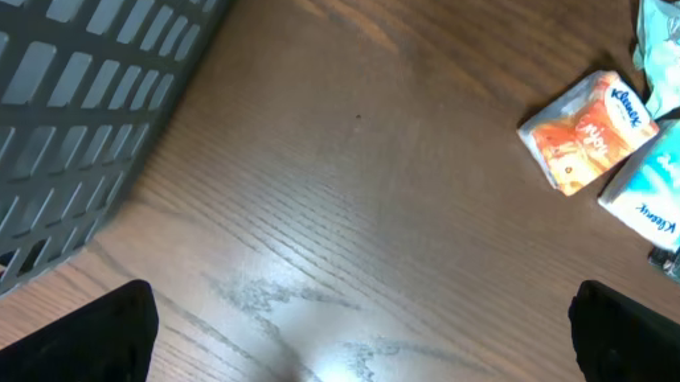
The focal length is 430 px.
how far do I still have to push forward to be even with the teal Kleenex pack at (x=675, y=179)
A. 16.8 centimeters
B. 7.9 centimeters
A

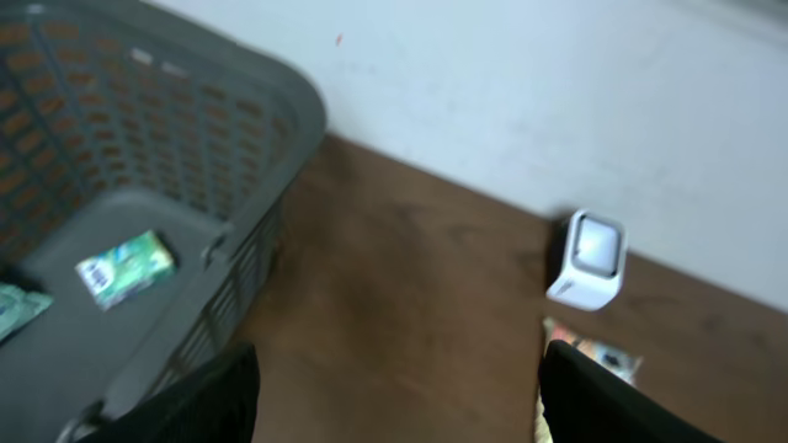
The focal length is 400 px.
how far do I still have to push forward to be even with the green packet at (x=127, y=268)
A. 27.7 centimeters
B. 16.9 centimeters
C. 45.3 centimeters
A

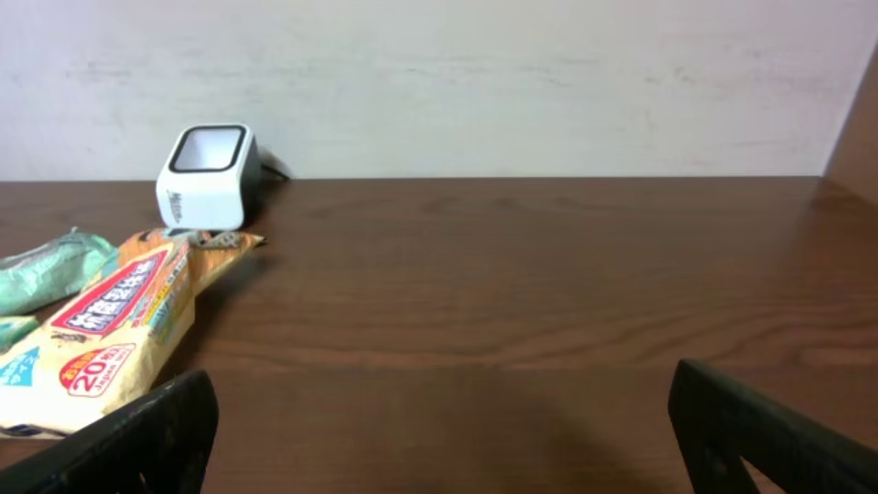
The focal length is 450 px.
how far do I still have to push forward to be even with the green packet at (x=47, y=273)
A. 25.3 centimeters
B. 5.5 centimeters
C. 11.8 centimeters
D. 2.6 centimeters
A

